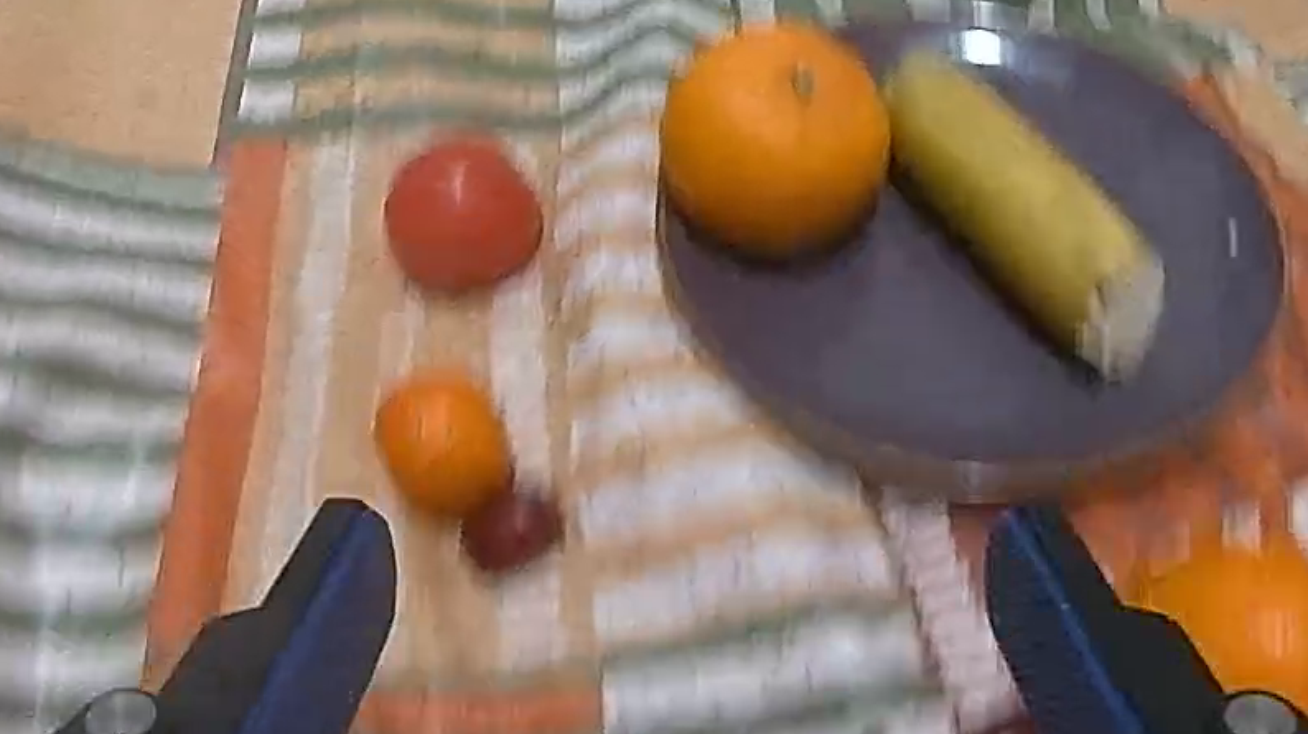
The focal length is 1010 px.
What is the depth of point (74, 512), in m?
0.228
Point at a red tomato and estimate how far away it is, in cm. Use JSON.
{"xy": [458, 211], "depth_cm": 28.9}
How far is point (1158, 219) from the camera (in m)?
0.299
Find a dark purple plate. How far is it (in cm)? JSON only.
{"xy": [878, 353], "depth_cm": 27.8}
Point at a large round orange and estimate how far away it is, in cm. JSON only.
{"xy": [778, 137], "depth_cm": 27.3}
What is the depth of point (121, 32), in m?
0.330
